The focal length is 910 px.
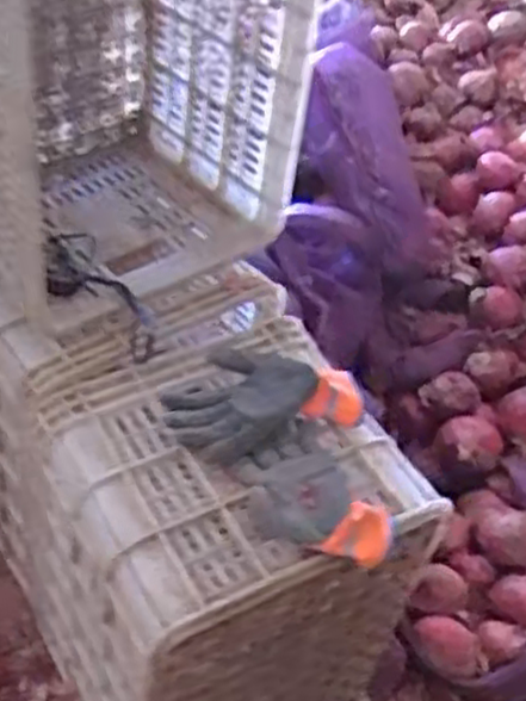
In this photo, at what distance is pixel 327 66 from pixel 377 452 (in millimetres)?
949

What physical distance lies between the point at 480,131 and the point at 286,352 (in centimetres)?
93.1

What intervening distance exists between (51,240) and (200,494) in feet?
1.31

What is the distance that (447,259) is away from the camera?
1.62 metres

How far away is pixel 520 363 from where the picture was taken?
5.120ft

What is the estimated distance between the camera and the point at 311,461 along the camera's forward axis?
911 millimetres

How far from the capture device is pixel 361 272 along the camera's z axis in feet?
5.06

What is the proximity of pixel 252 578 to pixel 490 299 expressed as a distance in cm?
87.7

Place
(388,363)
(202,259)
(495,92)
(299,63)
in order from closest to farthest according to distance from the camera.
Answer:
(299,63) → (202,259) → (388,363) → (495,92)

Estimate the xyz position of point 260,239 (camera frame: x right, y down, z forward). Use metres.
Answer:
(-0.004, -0.143, 1.161)

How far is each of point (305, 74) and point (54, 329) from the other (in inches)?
15.81

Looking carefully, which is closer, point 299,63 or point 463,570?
point 299,63

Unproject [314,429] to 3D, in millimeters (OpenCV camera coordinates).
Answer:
(53, 83, 973)

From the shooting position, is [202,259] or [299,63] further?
[202,259]

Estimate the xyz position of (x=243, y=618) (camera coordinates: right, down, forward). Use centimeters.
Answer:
(-1.9, 24.5, 85.1)

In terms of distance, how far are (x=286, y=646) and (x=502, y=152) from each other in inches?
42.89

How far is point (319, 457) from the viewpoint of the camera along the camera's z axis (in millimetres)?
915

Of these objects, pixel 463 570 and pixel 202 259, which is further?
pixel 463 570

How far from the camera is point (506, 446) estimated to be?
149.9 cm

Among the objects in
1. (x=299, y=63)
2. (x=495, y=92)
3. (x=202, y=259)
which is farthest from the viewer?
(x=495, y=92)

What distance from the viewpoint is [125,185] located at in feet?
3.91

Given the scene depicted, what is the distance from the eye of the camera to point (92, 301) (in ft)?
3.38

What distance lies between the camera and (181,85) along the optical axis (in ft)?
4.04
